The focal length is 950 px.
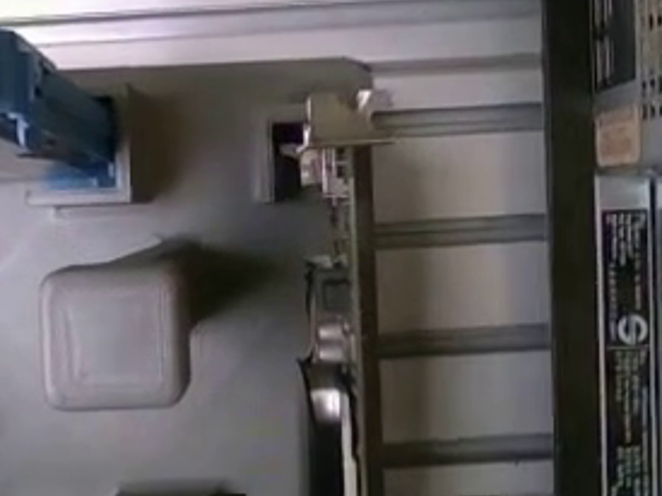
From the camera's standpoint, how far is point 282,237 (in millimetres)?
334

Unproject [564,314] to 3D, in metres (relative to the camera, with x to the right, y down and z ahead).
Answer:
(0.079, 0.022, 0.325)

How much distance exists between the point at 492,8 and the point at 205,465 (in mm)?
191

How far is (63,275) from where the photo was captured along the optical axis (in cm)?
19.1

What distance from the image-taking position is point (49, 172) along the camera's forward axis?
0.29 metres

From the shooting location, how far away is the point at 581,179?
0.32m

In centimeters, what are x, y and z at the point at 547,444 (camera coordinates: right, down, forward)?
(7.7, 7.0, 34.5)

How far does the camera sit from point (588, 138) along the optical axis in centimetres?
32.3

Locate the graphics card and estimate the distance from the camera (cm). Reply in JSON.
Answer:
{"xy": [331, 444], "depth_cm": 25.8}

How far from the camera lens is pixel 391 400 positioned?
1.124 ft

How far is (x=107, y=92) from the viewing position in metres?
0.29

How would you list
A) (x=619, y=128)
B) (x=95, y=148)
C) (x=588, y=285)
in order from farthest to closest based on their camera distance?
1. (x=588, y=285)
2. (x=619, y=128)
3. (x=95, y=148)

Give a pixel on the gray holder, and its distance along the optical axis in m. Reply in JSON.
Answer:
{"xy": [188, 186], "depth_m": 0.331}

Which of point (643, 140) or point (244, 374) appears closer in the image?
point (643, 140)

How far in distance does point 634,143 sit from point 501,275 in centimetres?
7.5

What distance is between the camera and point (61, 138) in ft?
0.75

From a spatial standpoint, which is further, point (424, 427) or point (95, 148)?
point (424, 427)

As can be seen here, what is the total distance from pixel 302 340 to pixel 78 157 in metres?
0.11

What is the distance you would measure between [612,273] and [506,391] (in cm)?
5.7
